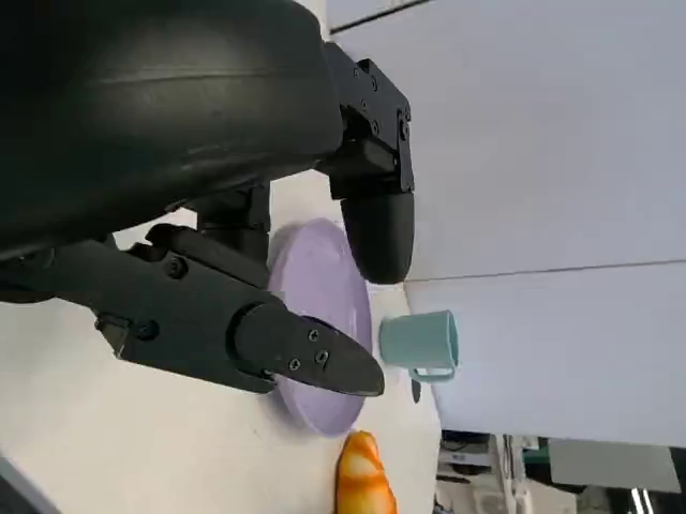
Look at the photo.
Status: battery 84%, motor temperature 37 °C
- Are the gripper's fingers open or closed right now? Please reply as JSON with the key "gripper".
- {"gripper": "open"}
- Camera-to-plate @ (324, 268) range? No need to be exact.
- 18 inches
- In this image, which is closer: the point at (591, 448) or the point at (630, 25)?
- The point at (630, 25)
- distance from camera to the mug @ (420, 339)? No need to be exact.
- 23 inches
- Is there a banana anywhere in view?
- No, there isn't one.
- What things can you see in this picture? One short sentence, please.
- A black gripper, a purple plate, a teal mug and a bread-like item are on or above a white surface.
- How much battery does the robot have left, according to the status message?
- 84%
